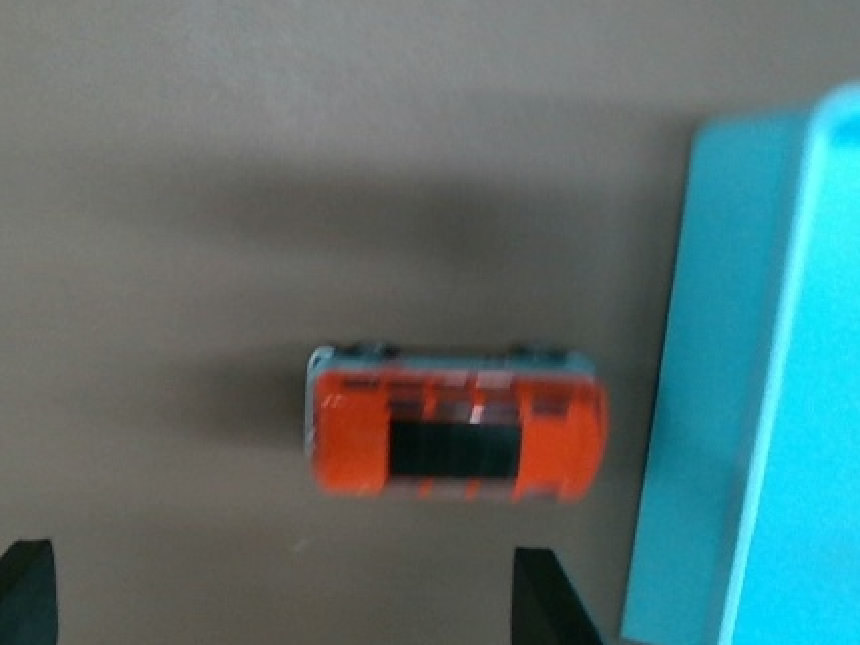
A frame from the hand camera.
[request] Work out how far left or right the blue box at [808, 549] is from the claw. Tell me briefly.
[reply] 230 mm right, approximately.
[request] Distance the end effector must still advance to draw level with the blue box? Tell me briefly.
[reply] Roughly 185 mm ahead of the tips.
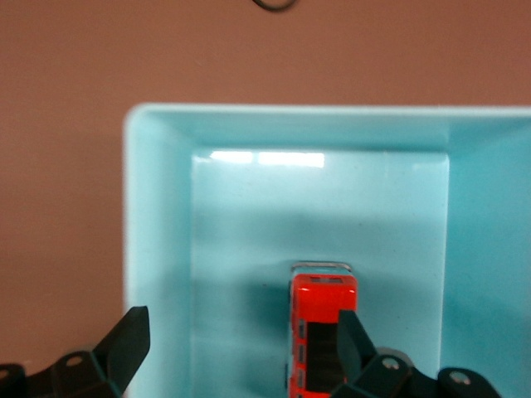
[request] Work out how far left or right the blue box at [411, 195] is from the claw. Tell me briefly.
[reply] 136 mm right, approximately.
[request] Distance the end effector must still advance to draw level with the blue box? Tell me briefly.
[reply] Roughly 116 mm ahead of the tips.
